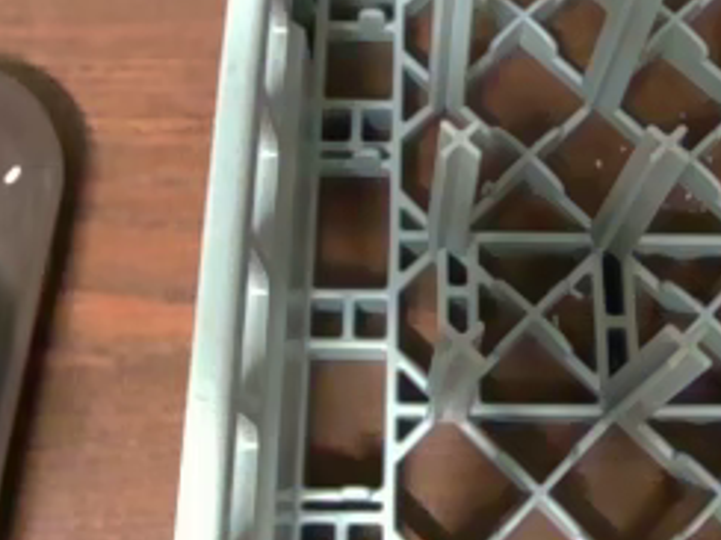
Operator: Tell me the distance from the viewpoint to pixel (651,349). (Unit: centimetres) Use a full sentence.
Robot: The distance from the camera to pixel (651,349) is 23.9 cm.
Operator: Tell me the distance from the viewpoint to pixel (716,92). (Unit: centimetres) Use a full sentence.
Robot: The distance from the camera to pixel (716,92) is 32.6 cm.
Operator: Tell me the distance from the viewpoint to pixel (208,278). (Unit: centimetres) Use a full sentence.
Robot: The distance from the camera to pixel (208,278) is 21.8 cm.
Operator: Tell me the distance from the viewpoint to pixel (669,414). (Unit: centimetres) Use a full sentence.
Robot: The distance from the camera to pixel (669,414) is 28.7 cm.
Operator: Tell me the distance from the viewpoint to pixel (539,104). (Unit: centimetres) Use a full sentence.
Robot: The distance from the camera to pixel (539,104) is 33.0 cm.
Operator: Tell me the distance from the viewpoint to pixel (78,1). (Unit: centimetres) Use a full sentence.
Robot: The distance from the camera to pixel (78,1) is 36.2 cm.
